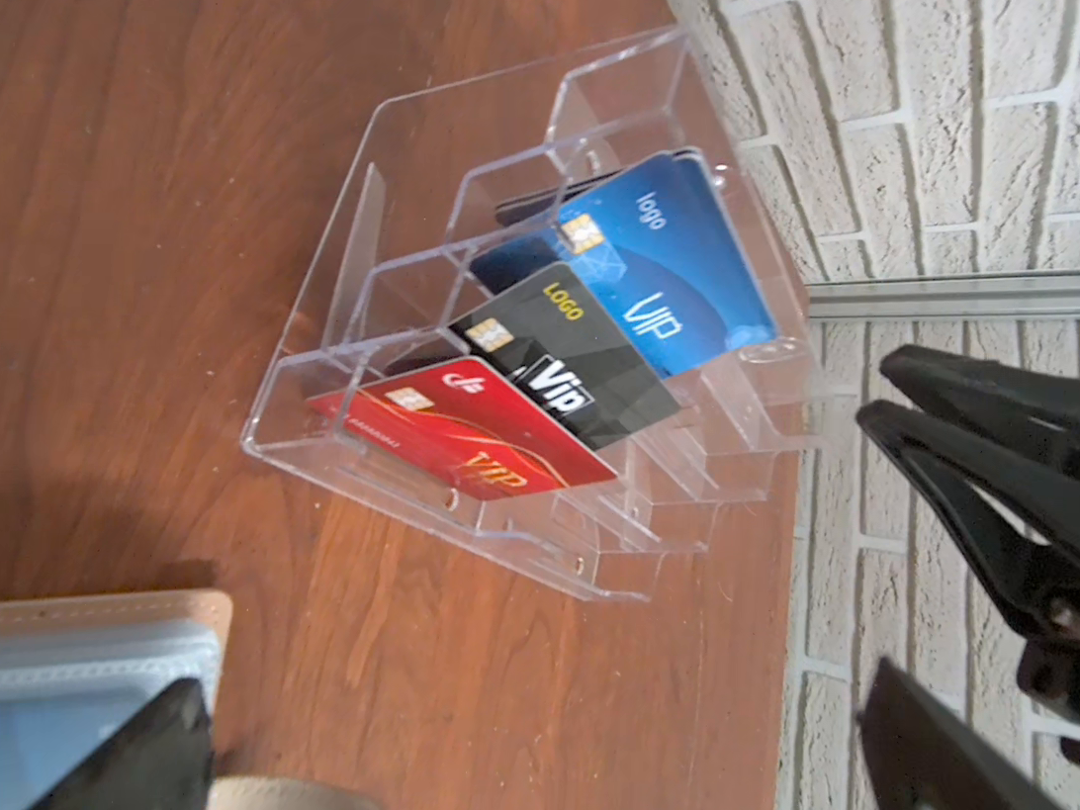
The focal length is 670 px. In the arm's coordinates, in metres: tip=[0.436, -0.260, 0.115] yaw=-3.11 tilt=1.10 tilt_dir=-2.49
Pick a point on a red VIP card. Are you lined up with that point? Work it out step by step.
Red VIP card: at (448, 416)
Spot straight below the gripper: (164, 580)
Error right in the image ≈ 0.056 m
Error up in the image ≈ 0.032 m
Image right, in the arm's axes = (cos(yaw), sin(yaw)) = (cos(-3.11), sin(-3.11)) = (-1.000, -0.032)
Image up, in the arm's axes = (-sin(yaw), cos(yaw)) = (0.032, -1.000)
Move = error right × image right + error up × image up = 0.056 × (-1.000, -0.032) + 0.032 × (0.032, -1.000) = (-0.055, -0.034) m
Goal = tip + move = (0.436, -0.260) + (-0.055, -0.034) = (0.381, -0.294) m
Length of the move = √((-0.055)² + (-0.034)²) = 0.065 m
Lined up (within 0.02 m)? 0.065 ≥ 0.02, so no
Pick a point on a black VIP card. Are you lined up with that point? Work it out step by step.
Black VIP card: at (547, 334)
Spot straight below the gripper: (164, 580)
Error right in the image ≈ 0.062 m
Error up in the image ≈ 0.052 m
Image right, in the arm's axes = (cos(yaw), sin(yaw)) = (cos(-3.11), sin(-3.11)) = (-1.000, -0.032)
Image up, in the arm's axes = (-sin(yaw), cos(yaw)) = (0.032, -1.000)
Move = error right × image right + error up × image up = 0.062 × (-1.000, -0.032) + 0.052 × (0.032, -1.000) = (-0.060, -0.054) m
Goal = tip + move = (0.436, -0.260) + (-0.060, -0.054) = (0.376, -0.314) m
Length of the move = √((-0.060)² + (-0.054)²) = 0.081 m
Lined up (within 0.02 m)? 0.081 ≥ 0.02, so no
